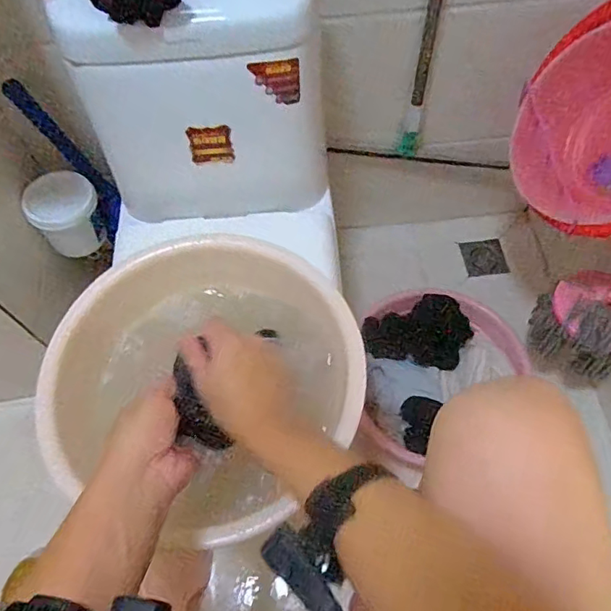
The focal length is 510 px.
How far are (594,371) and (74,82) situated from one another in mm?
958

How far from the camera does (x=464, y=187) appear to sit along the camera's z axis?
4.239ft

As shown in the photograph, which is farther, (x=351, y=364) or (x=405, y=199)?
(x=405, y=199)

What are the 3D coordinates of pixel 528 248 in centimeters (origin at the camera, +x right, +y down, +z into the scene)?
(55.1, -14.1, 127.2)

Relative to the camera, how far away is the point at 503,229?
1.29 m

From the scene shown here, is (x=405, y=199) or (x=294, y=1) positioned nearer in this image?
(x=294, y=1)

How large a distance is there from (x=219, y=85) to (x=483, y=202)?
2.529 feet

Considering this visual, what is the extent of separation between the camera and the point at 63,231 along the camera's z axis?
39.88 inches

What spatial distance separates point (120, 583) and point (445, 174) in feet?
3.86

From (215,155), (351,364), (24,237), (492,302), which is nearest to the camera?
(351,364)

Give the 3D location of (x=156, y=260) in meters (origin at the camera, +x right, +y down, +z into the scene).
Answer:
(-0.189, -0.056, 0.649)

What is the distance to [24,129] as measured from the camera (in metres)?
0.92

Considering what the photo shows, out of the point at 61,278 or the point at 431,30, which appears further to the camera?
the point at 61,278

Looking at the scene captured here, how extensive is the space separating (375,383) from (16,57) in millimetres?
872

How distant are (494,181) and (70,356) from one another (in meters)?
1.06

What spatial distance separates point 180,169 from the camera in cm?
85.9

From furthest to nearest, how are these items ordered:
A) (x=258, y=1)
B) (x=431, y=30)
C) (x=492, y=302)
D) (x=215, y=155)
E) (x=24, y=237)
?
(x=492, y=302)
(x=24, y=237)
(x=431, y=30)
(x=215, y=155)
(x=258, y=1)

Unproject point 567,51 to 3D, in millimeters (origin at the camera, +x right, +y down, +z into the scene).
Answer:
(417, -403, 816)

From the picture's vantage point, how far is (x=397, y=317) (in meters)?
1.11

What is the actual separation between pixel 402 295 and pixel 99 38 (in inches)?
28.81

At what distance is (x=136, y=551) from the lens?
0.37m

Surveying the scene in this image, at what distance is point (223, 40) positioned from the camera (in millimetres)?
645

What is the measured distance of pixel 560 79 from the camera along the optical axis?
0.84 meters
